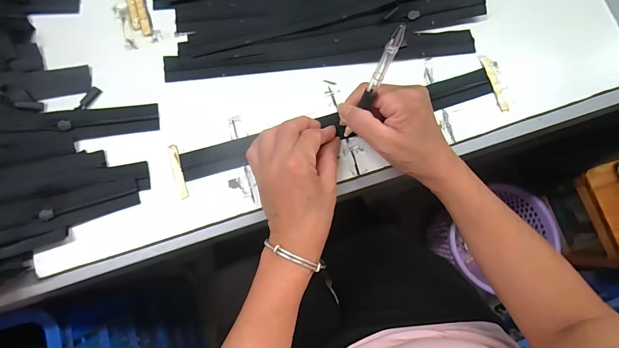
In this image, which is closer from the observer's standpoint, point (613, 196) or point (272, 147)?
point (272, 147)

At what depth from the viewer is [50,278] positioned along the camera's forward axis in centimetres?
32.2

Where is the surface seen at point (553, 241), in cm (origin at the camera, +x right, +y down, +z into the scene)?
(61.2, 16.8, 80.4)

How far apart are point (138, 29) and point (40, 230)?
9.27 inches

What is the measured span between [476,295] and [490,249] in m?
0.17

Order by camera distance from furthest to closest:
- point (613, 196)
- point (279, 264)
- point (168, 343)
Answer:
point (168, 343) > point (613, 196) > point (279, 264)

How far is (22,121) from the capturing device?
0.33 metres

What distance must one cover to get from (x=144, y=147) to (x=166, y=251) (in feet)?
0.37

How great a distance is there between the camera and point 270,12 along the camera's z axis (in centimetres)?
37.4

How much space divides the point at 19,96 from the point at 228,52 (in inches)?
8.71

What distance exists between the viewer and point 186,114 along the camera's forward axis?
1.146ft

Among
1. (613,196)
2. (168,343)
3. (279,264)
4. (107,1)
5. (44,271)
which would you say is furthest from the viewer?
(168,343)

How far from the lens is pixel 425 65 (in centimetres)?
36.9

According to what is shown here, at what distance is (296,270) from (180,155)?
6.77 inches

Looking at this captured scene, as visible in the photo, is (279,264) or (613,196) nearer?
(279,264)

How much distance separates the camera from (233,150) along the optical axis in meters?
0.34

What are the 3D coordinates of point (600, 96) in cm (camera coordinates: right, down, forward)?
(33.5, -9.0, 37.0)

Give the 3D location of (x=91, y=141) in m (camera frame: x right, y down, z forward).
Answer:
(-0.230, -0.034, 0.337)

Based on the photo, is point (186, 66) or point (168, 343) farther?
point (168, 343)

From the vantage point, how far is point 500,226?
0.996 ft

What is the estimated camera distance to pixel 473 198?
300 millimetres

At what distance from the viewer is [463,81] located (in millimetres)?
370

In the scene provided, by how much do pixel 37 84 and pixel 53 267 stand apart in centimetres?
19.5
